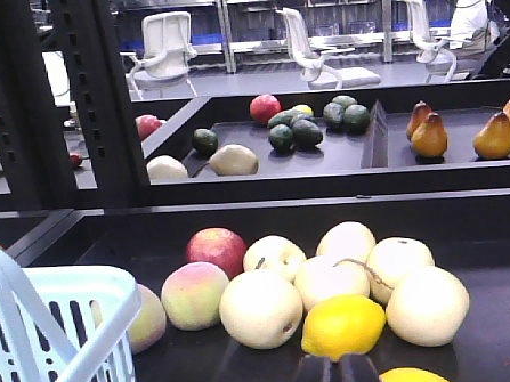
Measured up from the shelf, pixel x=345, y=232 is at 6.8 centimeters.
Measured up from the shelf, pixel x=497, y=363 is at 0.0 centimeters.
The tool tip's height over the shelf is 27.6 centimeters.
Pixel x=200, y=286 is 5.6 centimeters above the shelf.
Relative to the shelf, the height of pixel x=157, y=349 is 0.0 centimeters.
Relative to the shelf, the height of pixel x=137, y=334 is 3.3 centimeters.
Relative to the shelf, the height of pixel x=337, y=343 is 3.7 centimeters.
